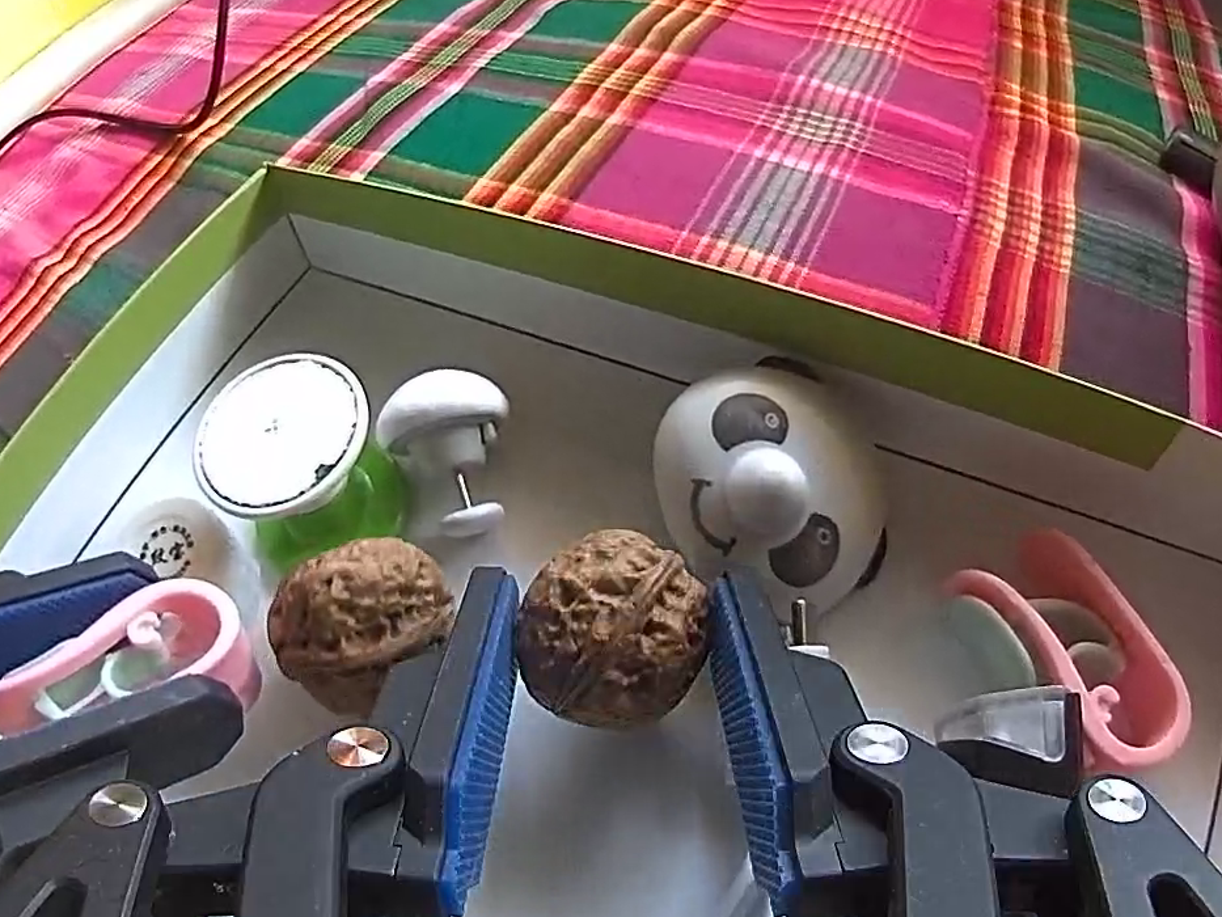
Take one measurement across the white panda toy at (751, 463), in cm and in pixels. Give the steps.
True size ≈ 4.4 cm
Edges: (696, 384), (843, 597)
Size in the image = sqrt((843 - 696)^2 + (597 - 384)^2) = 259 px
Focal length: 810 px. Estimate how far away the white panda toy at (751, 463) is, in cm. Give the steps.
Depth = focal length * true size / size in the image = 810 * 4.4 / 259 = 13.8 cm
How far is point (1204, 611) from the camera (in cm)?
12.2
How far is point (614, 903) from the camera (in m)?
0.109
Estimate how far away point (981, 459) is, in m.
0.140
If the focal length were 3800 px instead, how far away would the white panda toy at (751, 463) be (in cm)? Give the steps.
Depth = focal length * true size / size in the image = 3800 * 4.4 / 259 = 64.6 cm
